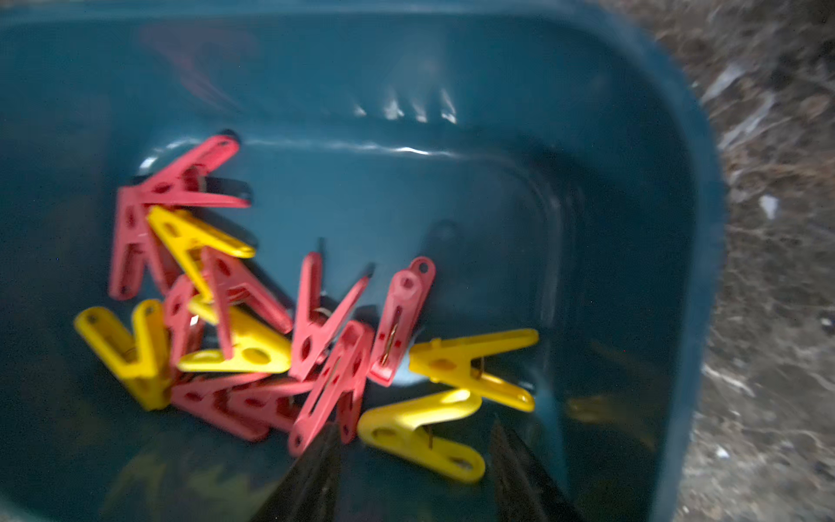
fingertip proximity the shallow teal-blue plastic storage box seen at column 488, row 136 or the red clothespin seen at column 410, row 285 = red clothespin
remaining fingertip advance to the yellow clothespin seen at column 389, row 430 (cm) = 2.8
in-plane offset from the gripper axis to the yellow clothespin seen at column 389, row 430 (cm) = left: 1.2; down: 3.6
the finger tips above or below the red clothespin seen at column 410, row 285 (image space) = below
